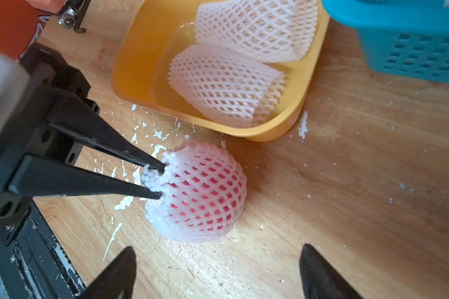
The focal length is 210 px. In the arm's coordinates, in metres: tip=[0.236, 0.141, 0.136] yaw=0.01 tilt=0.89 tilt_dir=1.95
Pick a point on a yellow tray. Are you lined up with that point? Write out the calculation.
Yellow tray: pixel (148, 50)
Going straight down, the gripper lands at: (273, 237)
Gap right in the image: about -0.156 m
Gap up in the image: about 0.231 m
Image right, in the arm's axes = (cos(yaw), sin(yaw)) = (cos(0.01), sin(0.01)) = (1.000, 0.010)
Image up, in the arm's axes = (-sin(yaw), cos(yaw)) = (-0.010, 1.000)
Move = gap right * image right + gap up * image up = -0.156 * (1.000, 0.010) + 0.231 * (-0.010, 1.000) = (-0.158, 0.229) m
Target = tip + move = (0.236, 0.141) + (-0.158, 0.229) = (0.078, 0.370) m
Length of the move = sqrt((-0.158)^2 + 0.229^2) = 0.278 m
Lined up (within 0.02 m)? 0.278 >= 0.02, so no
